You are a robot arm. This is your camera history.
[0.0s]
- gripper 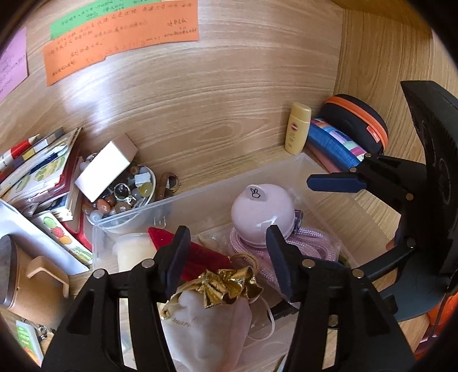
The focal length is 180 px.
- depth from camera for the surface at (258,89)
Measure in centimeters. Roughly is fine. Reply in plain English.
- 26 centimetres, roughly.
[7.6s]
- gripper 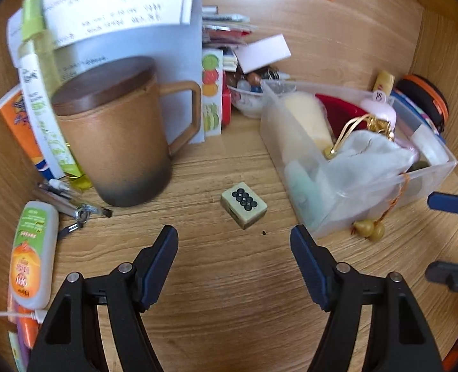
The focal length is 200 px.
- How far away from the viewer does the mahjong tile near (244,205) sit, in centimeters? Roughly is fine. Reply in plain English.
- The depth is 16 centimetres.
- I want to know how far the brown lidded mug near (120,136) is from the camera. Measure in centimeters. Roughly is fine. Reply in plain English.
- 12 centimetres or so.
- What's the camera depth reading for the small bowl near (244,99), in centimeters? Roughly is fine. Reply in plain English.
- It's about 23 centimetres away.
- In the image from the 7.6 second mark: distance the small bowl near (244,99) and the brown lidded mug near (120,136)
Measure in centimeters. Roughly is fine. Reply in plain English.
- It's about 17 centimetres.
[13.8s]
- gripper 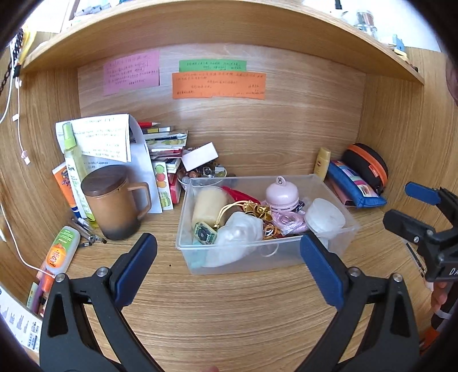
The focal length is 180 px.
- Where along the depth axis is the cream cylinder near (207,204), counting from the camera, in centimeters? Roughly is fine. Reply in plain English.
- Around 28 centimetres.
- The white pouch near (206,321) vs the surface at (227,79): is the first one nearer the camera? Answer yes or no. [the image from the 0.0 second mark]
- yes
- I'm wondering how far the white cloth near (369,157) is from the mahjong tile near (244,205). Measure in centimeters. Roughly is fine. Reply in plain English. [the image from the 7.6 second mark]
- About 11 centimetres apart.
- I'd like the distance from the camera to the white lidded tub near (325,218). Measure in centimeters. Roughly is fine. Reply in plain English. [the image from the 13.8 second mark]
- 23 centimetres from the camera.
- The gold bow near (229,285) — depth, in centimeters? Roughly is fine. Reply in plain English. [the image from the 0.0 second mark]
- Roughly 10 centimetres from the viewpoint.
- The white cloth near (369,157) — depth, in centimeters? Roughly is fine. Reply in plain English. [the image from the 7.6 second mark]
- That's 13 centimetres.
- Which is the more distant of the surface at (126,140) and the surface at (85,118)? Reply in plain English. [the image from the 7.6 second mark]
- The surface at (126,140) is the more distant one.
